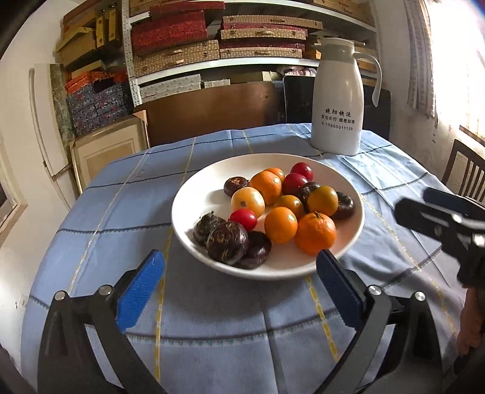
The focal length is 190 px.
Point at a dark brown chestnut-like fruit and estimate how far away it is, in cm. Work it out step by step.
Position in the image: (228, 242)
Opposite edges: (209, 234), (246, 249)
Apparent size = sqrt((246 - 209)^2 + (249 - 234)^2) = 40 px
Physical size: about 3.7 cm
Depth = focal length * physical size / apparent size = 190 * 3.7 / 40 = 17.6 cm
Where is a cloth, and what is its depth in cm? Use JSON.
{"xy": [224, 334], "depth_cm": 13.6}
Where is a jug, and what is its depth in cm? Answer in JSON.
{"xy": [337, 115], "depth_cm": 35.2}
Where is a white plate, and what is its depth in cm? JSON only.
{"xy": [201, 195], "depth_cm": 28.5}
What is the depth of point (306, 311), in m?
0.15
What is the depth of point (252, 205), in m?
0.22
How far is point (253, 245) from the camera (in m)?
0.18
